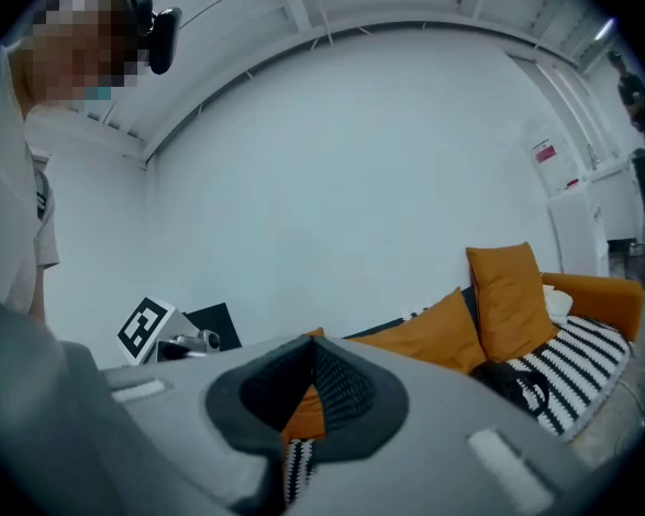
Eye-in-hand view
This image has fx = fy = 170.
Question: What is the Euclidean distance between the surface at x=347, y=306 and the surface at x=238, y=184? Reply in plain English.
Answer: The actual distance between the surface at x=347, y=306 and the surface at x=238, y=184 is close to 96.9 centimetres.

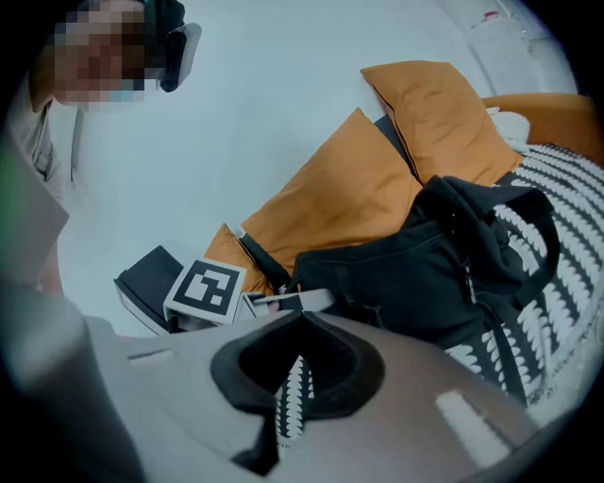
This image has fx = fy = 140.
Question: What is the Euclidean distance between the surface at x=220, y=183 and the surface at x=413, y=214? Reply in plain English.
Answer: The actual distance between the surface at x=220, y=183 and the surface at x=413, y=214 is close to 68.1 centimetres.

